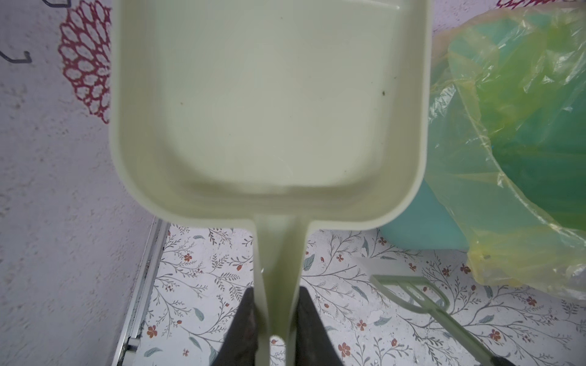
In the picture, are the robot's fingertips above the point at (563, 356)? yes
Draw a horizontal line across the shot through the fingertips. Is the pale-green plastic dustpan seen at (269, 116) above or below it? above
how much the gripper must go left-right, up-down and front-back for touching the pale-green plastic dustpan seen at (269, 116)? 0.2 cm left, 7.0 cm up, 4.2 cm forward
